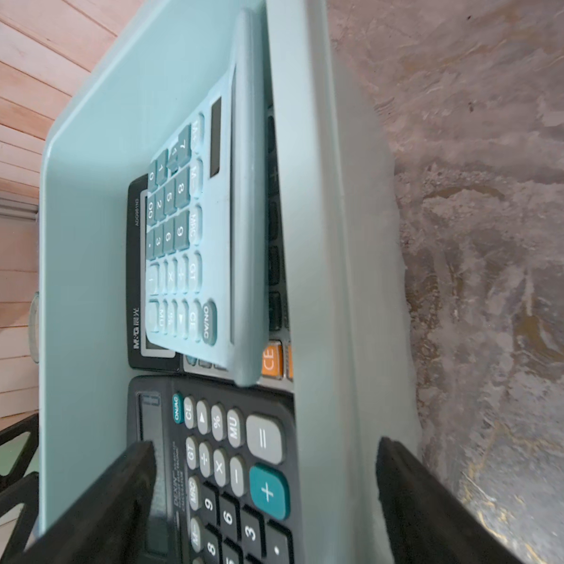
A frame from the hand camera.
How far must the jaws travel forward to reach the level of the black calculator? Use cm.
Roughly 2.9 cm ahead of the tips.
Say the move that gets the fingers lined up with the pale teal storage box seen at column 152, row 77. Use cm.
That's 5.8 cm left and 10.1 cm up.
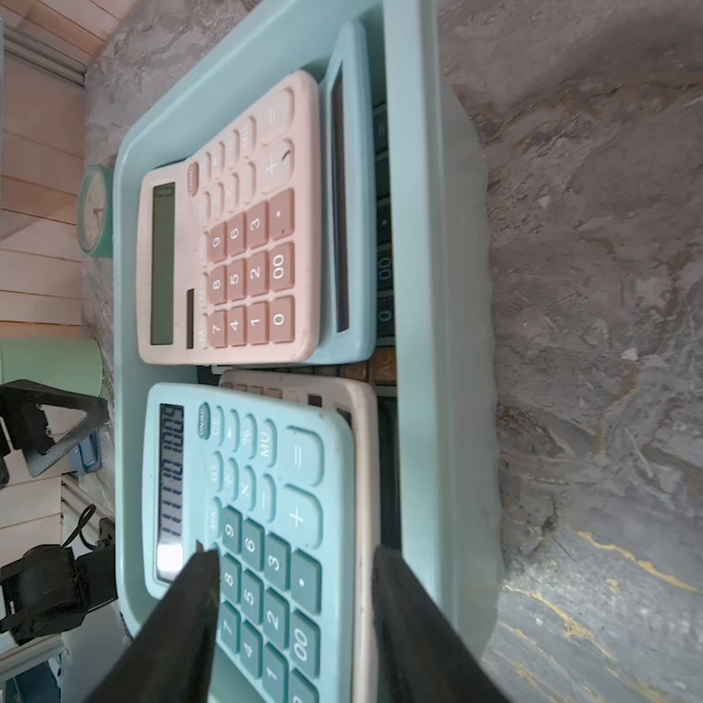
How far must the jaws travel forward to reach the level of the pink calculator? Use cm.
Roughly 15.3 cm ahead of the tips.
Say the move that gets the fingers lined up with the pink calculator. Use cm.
That's 3.9 cm left and 5.4 cm up.
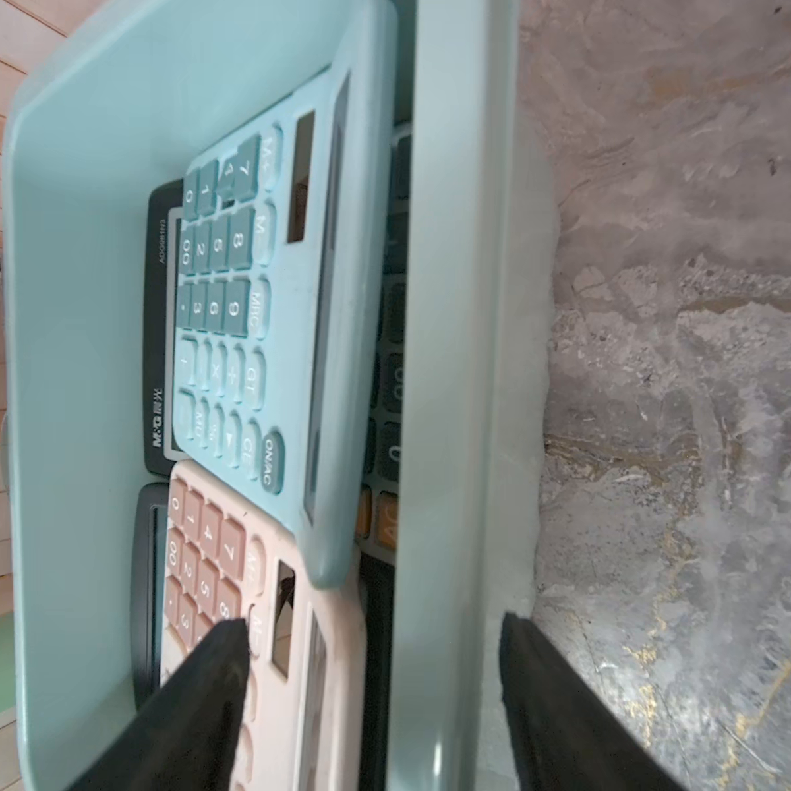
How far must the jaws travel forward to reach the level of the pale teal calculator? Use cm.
Roughly 8.2 cm ahead of the tips.
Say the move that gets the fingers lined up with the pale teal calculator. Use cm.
That's 3.1 cm left and 6.6 cm up.
